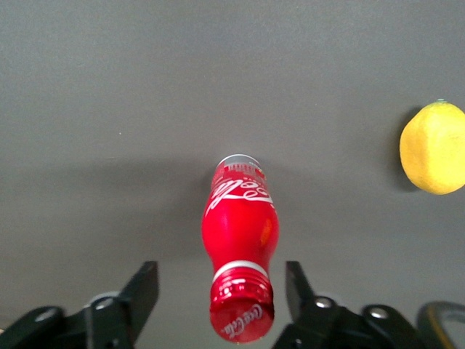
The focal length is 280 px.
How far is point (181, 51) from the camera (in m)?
0.258
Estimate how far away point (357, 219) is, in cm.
30.5
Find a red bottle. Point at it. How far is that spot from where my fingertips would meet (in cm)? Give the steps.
Where the fingertips would meet: pixel (218, 271), depth ≈ 15.5 cm
Red bottle: pixel (240, 222), depth ≈ 15.9 cm
Forward = object depth - fingertip depth = 15.9 - 15.5 = 0.4 cm
Right of the fingertips ≈ 1.2 cm
Down from the fingertips ≈ -2.7 cm
Total distance = √(forward² + right² + down²) = √(0.4² + 1.2² + (-2.7)²) = 3.0 cm
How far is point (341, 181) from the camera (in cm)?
29.4
